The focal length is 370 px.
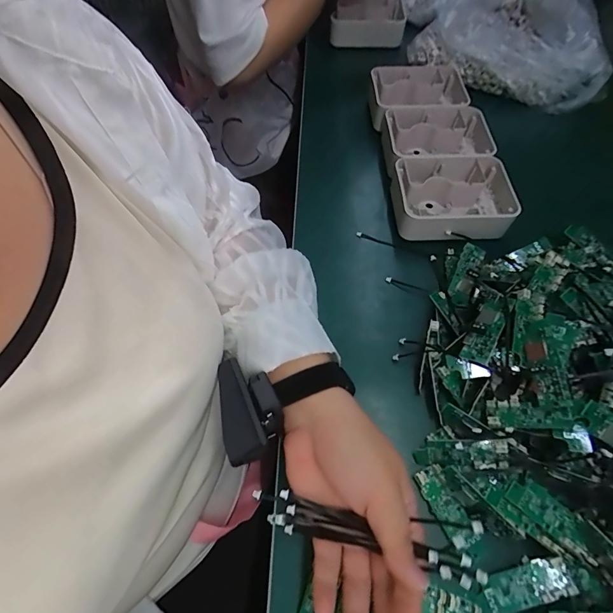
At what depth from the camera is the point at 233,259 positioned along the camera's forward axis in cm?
32.8

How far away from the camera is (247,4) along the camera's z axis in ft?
1.54

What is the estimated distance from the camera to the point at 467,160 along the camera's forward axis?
0.45 meters

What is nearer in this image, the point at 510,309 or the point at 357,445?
the point at 357,445

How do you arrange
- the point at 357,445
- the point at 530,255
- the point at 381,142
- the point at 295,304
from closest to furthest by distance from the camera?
the point at 357,445
the point at 295,304
the point at 530,255
the point at 381,142

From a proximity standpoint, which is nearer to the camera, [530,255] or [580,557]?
[580,557]

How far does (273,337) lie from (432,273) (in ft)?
0.71

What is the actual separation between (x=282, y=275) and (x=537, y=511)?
0.878ft

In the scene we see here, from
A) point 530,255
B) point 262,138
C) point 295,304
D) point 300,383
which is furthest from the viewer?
point 262,138

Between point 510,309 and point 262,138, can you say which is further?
point 262,138

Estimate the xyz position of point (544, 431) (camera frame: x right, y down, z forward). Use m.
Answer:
(0.188, 0.099, 0.294)

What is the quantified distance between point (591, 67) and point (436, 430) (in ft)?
1.72

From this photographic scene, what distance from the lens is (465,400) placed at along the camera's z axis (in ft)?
1.09

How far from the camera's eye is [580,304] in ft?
1.08

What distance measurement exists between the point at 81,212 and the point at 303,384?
0.18 m

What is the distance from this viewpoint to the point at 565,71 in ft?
1.75

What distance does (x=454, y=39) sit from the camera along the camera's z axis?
0.58m

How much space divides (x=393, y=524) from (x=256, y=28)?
22.44 inches

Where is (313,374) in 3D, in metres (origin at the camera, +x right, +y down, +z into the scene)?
(0.006, 0.052, 0.283)

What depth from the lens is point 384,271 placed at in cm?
41.8

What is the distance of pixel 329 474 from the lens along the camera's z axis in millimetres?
244

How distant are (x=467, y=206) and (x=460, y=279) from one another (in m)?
0.11

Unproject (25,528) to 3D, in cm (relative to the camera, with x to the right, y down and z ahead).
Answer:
(-12.6, 10.0, 16.6)
